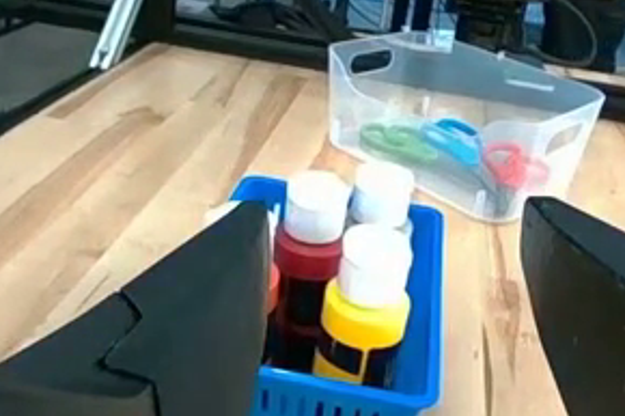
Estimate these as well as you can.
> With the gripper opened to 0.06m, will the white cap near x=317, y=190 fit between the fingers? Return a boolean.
true
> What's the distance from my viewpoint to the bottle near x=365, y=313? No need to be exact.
0.26m.
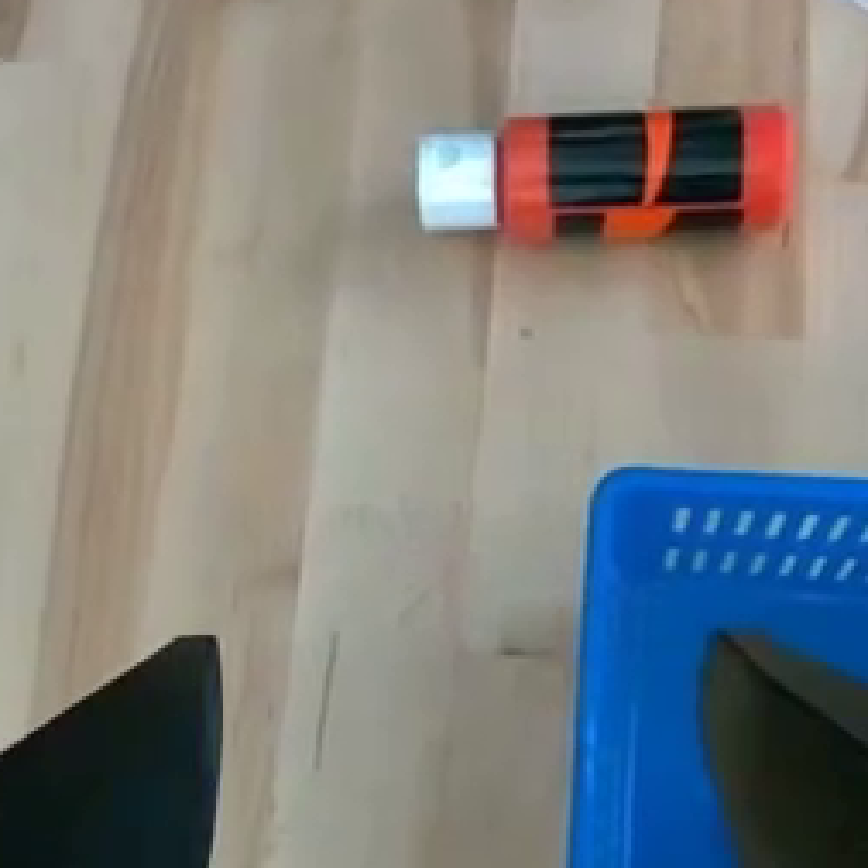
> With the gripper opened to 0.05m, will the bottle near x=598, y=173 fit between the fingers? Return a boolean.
true
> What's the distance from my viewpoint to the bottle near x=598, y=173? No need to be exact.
0.29m.
